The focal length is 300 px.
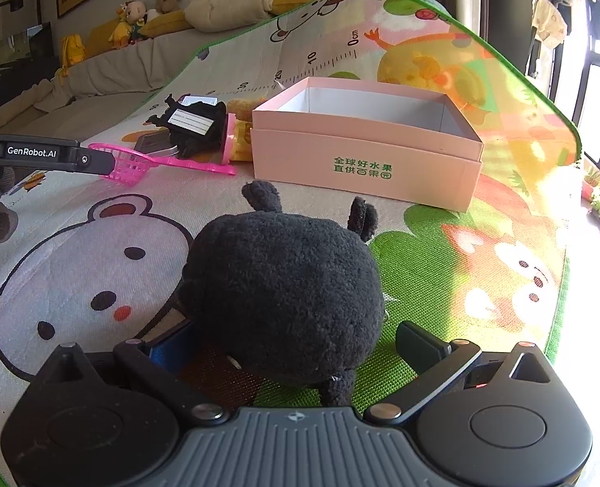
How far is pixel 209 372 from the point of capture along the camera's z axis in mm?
137

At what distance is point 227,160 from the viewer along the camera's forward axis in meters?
0.291

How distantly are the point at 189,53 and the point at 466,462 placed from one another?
1536 mm

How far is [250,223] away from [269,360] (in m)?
0.049

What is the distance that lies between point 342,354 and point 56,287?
0.698 feet

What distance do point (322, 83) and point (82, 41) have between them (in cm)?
221.3

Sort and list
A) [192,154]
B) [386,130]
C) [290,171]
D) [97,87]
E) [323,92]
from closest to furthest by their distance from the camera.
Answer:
[386,130], [290,171], [192,154], [323,92], [97,87]

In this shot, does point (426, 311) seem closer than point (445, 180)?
Yes

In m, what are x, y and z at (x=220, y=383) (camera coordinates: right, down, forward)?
(-0.038, 0.068, 0.132)

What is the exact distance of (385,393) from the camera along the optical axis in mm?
129

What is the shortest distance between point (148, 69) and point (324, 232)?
1.654m

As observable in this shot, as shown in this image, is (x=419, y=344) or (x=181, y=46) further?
(x=181, y=46)

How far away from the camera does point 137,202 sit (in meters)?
0.260

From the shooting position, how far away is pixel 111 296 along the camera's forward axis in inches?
6.74

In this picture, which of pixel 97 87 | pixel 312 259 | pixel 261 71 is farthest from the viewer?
pixel 97 87

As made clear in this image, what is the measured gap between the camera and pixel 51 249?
205 mm

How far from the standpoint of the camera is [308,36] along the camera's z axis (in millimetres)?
572

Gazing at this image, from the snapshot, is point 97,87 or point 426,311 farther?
point 97,87

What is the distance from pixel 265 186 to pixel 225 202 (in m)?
0.139

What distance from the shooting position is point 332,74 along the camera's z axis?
0.513 meters

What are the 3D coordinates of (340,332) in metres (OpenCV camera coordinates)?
(0.014, 0.030, 0.099)

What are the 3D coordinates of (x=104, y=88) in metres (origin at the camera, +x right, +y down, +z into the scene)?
(-1.172, -0.950, 1.370)

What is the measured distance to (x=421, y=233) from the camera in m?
0.222
